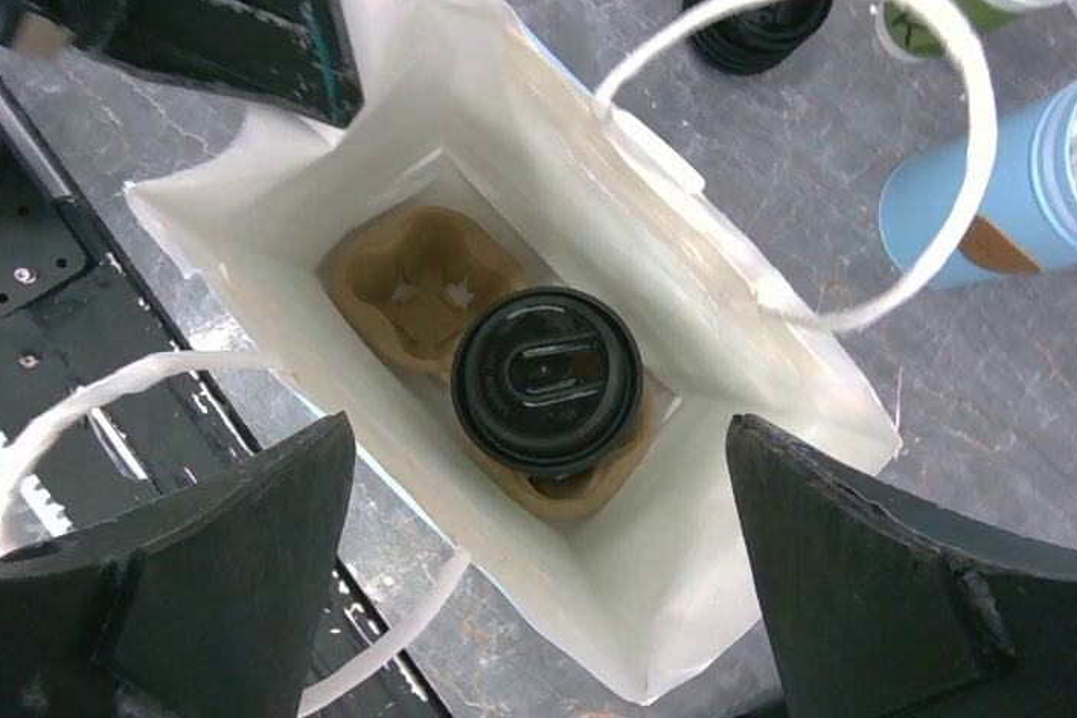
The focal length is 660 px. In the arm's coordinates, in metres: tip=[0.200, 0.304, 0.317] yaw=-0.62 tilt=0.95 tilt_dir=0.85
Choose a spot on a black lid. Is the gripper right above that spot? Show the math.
Black lid: pixel (547, 374)
Spot straight below the gripper: (497, 410)
Gap right in the picture ≈ 0.023 m
Gap up in the picture ≈ 0.016 m
Picture right, in the arm's axes = (cos(yaw), sin(yaw)) = (cos(-0.62), sin(-0.62)) = (0.814, -0.581)
Picture up, in the arm's axes = (-sin(yaw), cos(yaw)) = (0.581, 0.814)
Move = gap right × picture right + gap up × picture up = 0.023 × (0.814, -0.581) + 0.016 × (0.581, 0.814) = (0.028, 0.000) m
Target = tip + move = (0.200, 0.304) + (0.028, 0.000) = (0.228, 0.304) m
Distance to move = √(0.028² + 0.000²) = 0.028 m
Lined up (within 0.02 m)? 0.028 ≥ 0.02, so no
